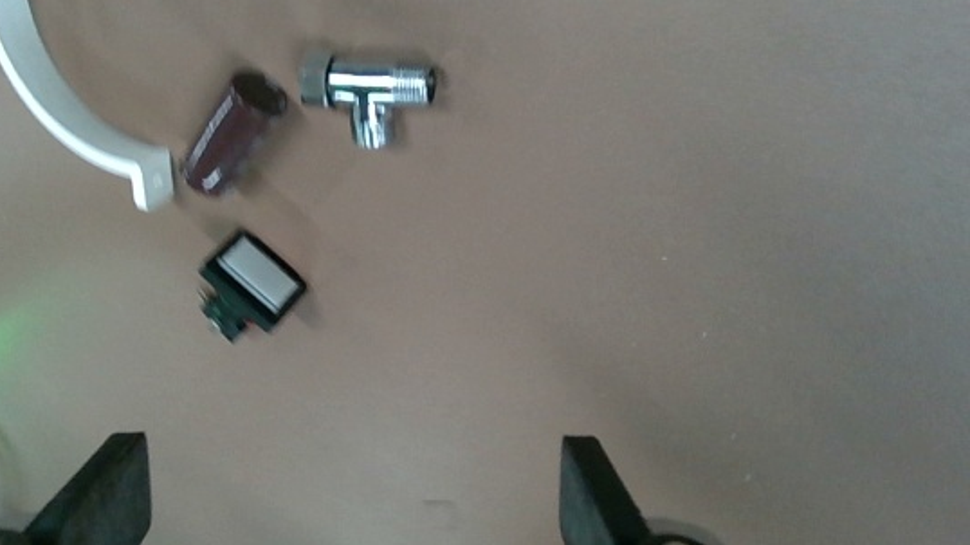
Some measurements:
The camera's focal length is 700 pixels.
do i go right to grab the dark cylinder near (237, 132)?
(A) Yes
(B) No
(B) No
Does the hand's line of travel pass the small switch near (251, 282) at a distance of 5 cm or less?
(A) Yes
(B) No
(B) No
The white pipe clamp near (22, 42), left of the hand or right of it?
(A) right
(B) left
(B) left
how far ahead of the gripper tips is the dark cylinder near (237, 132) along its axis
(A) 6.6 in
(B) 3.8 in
(A) 6.6 in
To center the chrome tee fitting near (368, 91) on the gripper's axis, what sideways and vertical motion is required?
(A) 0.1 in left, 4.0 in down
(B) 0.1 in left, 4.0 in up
(B) 0.1 in left, 4.0 in up
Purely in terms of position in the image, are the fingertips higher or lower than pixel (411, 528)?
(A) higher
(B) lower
(A) higher
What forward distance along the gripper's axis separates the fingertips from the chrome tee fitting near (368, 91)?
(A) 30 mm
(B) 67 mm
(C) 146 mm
(C) 146 mm
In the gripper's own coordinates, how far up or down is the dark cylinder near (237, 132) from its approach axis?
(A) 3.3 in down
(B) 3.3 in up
(B) 3.3 in up
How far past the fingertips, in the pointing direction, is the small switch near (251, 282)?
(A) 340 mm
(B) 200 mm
(B) 200 mm
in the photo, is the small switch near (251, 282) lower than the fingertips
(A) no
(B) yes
(A) no
